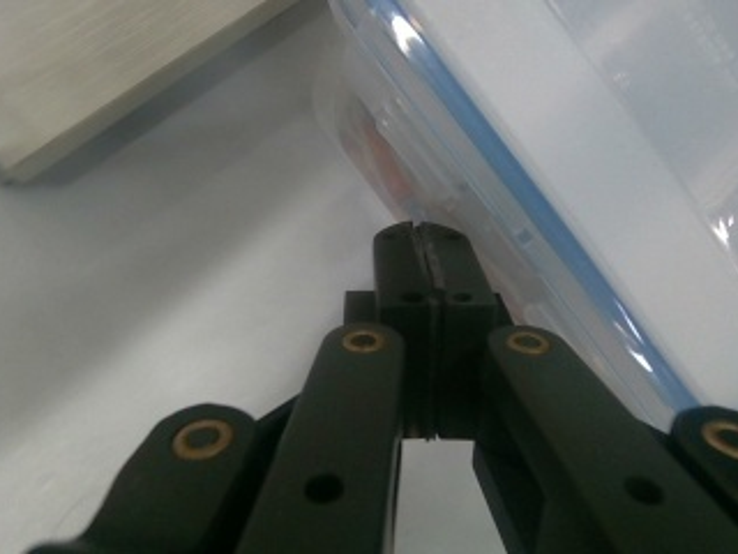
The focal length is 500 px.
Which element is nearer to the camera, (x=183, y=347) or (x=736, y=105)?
(x=183, y=347)

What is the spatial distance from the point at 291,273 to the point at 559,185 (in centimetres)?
8.7

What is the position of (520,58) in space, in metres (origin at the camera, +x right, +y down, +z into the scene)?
(0.047, -0.068, 0.154)

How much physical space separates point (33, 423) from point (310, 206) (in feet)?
0.272

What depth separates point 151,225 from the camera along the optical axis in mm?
125

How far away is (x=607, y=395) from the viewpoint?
0.065 metres

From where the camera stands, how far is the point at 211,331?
0.127 m

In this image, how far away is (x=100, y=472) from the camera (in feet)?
0.390

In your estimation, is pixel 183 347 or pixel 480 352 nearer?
pixel 480 352

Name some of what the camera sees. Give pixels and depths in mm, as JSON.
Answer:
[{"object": "container", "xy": [644, 174], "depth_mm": 163}]

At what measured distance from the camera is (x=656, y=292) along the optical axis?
0.526 feet

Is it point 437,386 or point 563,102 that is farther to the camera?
point 563,102

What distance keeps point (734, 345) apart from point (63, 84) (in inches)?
8.30

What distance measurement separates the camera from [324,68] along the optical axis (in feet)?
0.458

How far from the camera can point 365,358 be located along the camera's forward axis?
0.245 ft

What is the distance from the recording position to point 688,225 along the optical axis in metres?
0.166

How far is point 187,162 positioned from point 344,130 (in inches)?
1.65

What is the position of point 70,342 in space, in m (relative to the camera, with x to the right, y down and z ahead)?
(-0.070, 0.016, 0.119)
